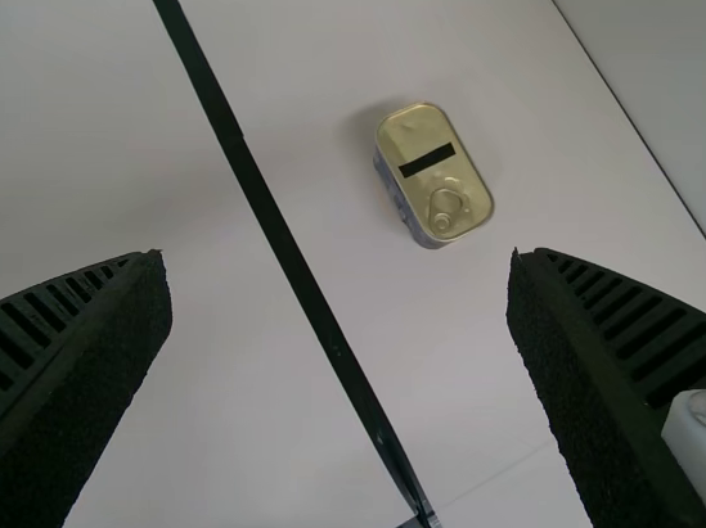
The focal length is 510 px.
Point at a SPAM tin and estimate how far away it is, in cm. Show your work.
Location: (416, 129)
Edge pixels: (393, 112), (462, 235)
Span in pixels = sqrt((462 - 393)^2 + (235 - 112)^2) = 141 px
Physical span ≈ 10.1 cm
Depth = focal length * physical span / span in pixels = 510 * 10.1 / 141 = 36.5 cm
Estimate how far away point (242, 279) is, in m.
0.372
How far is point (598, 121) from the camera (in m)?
0.428
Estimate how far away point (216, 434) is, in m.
0.347
